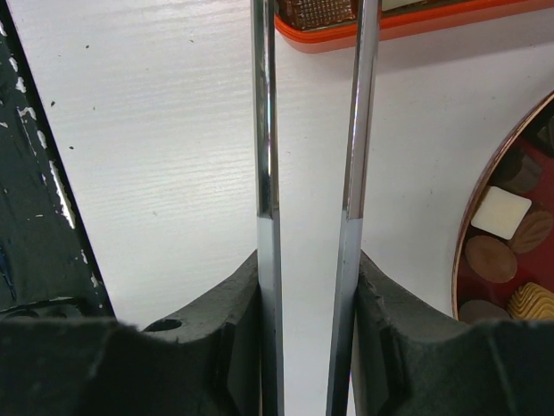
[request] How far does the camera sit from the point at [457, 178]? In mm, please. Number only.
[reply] 237
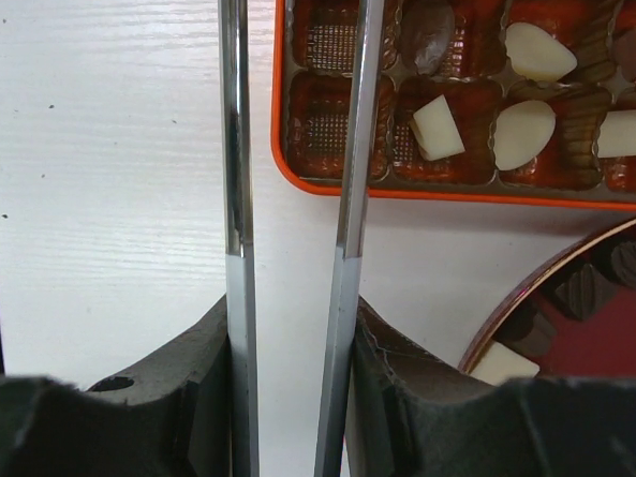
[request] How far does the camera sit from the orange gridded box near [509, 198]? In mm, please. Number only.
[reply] 183
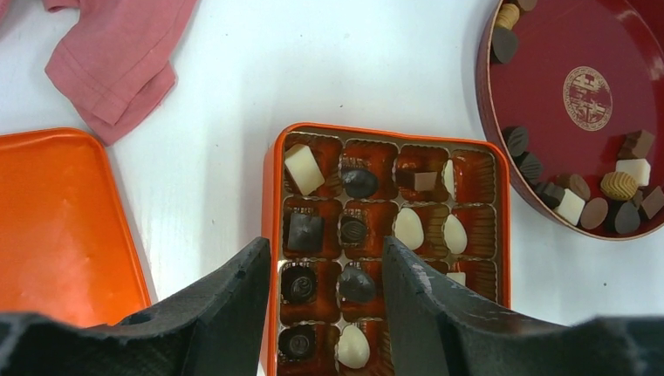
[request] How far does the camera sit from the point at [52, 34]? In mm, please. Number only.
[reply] 260
